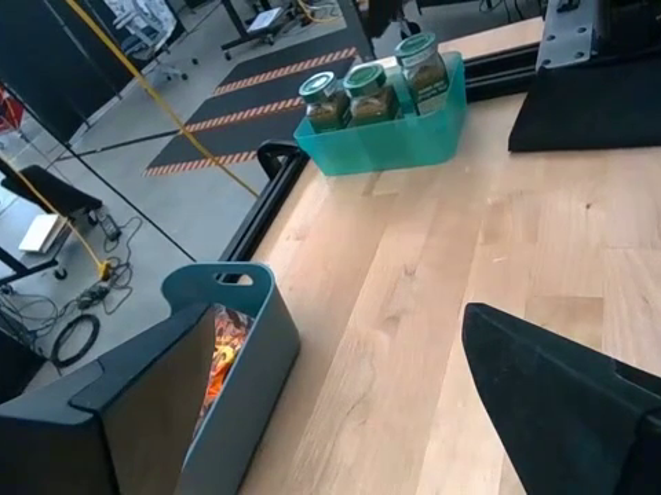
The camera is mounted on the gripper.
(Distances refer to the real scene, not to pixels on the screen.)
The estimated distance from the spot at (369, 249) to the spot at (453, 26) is 2733 millimetres.
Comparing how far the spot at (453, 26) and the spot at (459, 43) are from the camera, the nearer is the spot at (459, 43).
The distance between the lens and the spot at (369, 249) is 455 millimetres.
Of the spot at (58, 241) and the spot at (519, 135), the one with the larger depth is the spot at (58, 241).
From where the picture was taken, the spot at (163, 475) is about 75 millimetres away.
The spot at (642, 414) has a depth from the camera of 61 millimetres.
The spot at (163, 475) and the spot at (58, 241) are 3298 millimetres apart.
